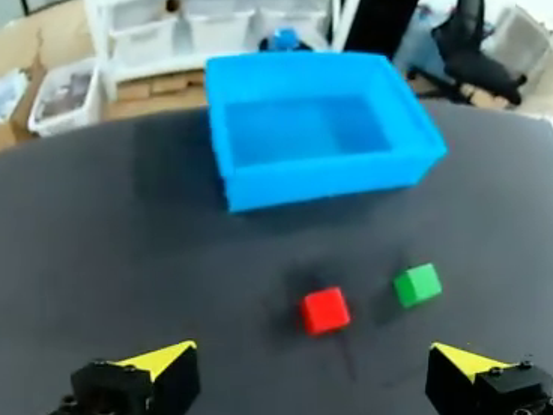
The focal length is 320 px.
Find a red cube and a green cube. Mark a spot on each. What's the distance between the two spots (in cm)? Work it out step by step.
Red cube: at (323, 307), depth ≈ 25.1 cm
Green cube: at (417, 284), depth ≈ 27.8 cm
Offset in the image plane ≈ 8.8 cm
Depth offset = 27.8 − 25.1 = 2.7 cm
Straight-line distance = √(offset in the image plane² + depth offset²) = √(8.8² + 2.7²) = 9.2 cm
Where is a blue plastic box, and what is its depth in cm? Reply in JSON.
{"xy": [307, 125], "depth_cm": 37.1}
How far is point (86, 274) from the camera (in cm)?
23.6
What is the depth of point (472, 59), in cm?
117.5
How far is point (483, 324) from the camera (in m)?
0.31
